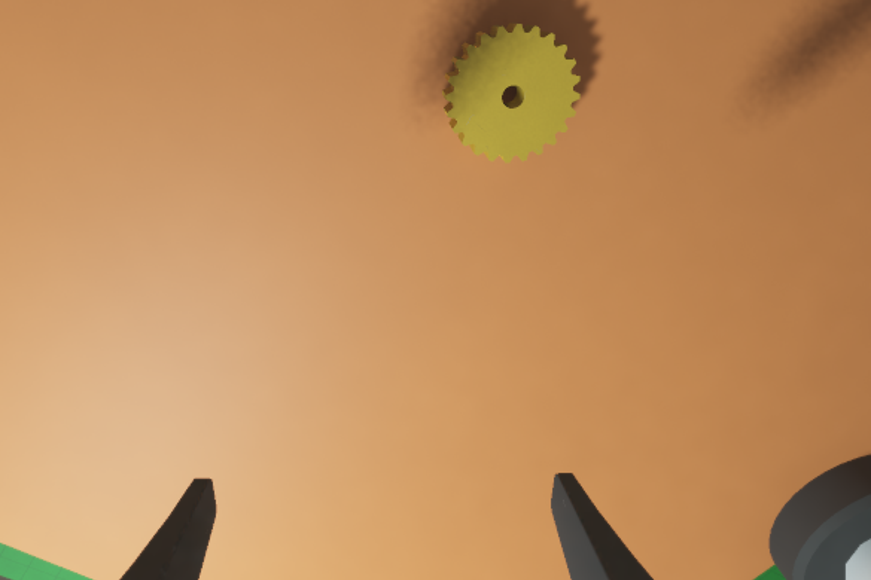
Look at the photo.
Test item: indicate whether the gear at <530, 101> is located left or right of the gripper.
Right.
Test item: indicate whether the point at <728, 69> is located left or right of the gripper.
Right.
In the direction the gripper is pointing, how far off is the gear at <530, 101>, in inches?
Approx. 3 inches.
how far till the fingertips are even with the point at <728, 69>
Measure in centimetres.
Approx. 8 centimetres.
